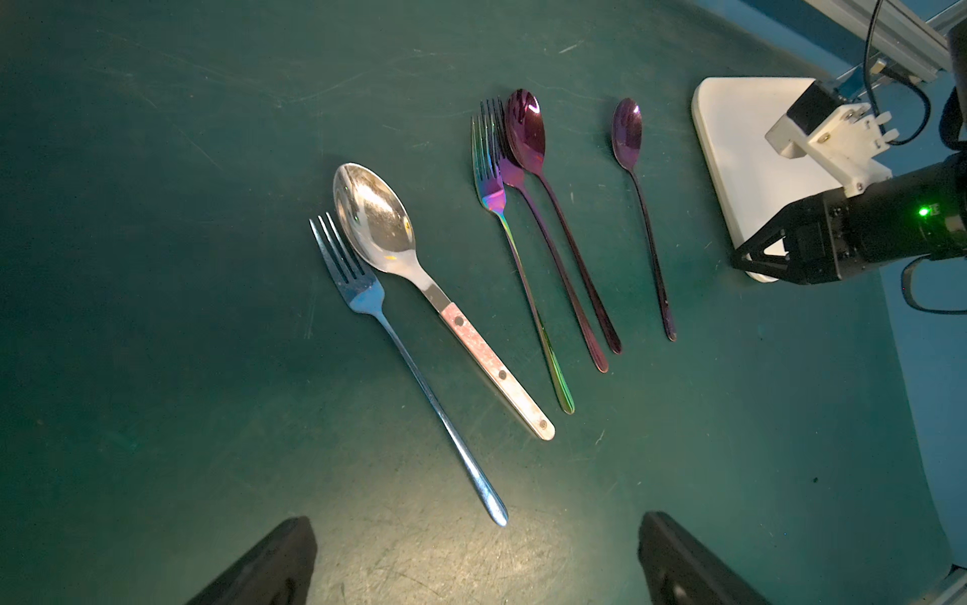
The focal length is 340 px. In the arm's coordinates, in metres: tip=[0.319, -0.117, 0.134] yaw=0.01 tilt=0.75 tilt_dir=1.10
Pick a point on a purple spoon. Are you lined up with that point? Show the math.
Purple spoon: pixel (525, 122)
Spot straight below the gripper: (396, 445)
Gap right in the image ≈ 0.088 m
Gap up in the image ≈ 0.225 m
Image right, in the arm's axes = (cos(yaw), sin(yaw)) = (cos(0.01), sin(0.01)) = (1.000, 0.010)
Image up, in the arm's axes = (-sin(yaw), cos(yaw)) = (-0.010, 1.000)
Move = gap right × image right + gap up × image up = 0.088 × (1.000, 0.010) + 0.225 × (-0.010, 1.000) = (0.086, 0.226) m
New position = tip + move = (0.319, -0.117) + (0.086, 0.226) = (0.405, 0.109) m
Length of the move = √(0.086² + 0.226²) = 0.242 m
Lined up (within 0.02 m)? 0.242 ≥ 0.02, so no
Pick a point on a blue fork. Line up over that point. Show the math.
Blue fork: pixel (357, 284)
Spot straight below the gripper: (396, 445)
Gap right in the image ≈ -0.028 m
Gap up in the image ≈ 0.092 m
Image right, in the arm's axes = (cos(yaw), sin(yaw)) = (cos(0.01), sin(0.01)) = (1.000, 0.010)
Image up, in the arm's axes = (-sin(yaw), cos(yaw)) = (-0.010, 1.000)
Move = gap right × image right + gap up × image up = -0.028 × (1.000, 0.010) + 0.092 × (-0.010, 1.000) = (-0.029, 0.092) m
New position = tip + move = (0.319, -0.117) + (-0.029, 0.092) = (0.290, -0.025) m
Length of the move = √((-0.029)² + 0.092²) = 0.096 m
Lined up already (within 0.02 m)? 0.096 ≥ 0.02, so no
